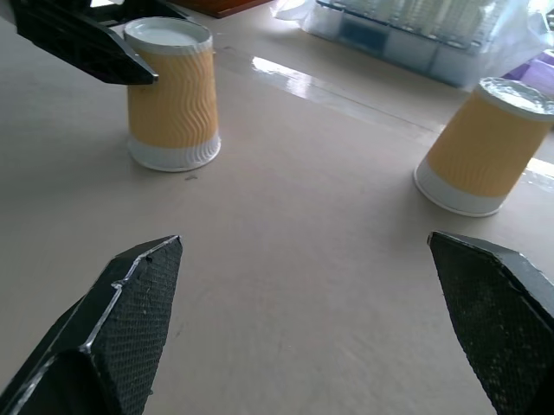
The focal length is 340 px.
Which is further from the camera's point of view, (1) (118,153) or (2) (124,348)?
(1) (118,153)

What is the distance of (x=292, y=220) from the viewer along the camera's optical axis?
22.5cm

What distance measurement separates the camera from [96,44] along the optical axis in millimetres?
182

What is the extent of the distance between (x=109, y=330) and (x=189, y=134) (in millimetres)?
189

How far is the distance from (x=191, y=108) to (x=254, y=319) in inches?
5.55

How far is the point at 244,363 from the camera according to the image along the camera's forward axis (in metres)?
0.156

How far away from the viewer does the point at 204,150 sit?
24.9 centimetres

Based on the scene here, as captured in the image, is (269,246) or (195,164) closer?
(269,246)

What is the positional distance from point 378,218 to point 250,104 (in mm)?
167

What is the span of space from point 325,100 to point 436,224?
0.177 metres

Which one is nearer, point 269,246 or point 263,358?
point 263,358

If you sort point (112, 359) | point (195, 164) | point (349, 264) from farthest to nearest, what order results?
point (195, 164) → point (349, 264) → point (112, 359)

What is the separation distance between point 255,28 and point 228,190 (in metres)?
0.334

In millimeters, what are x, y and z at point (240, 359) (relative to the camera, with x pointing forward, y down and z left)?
(158, 70, 15)

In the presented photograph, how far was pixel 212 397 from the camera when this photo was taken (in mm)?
145

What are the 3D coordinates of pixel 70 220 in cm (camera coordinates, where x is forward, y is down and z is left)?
(19.9, 0.8, 11.9)

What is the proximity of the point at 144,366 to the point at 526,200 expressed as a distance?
1.012 ft

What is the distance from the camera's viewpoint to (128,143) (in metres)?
0.253

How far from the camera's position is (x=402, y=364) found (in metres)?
0.165

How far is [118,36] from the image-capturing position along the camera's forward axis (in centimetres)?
18.4

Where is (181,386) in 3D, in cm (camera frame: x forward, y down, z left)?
(14.6, 7.7, 3.9)

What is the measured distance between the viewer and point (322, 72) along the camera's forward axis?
1.321ft

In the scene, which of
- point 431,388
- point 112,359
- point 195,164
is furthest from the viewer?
point 195,164
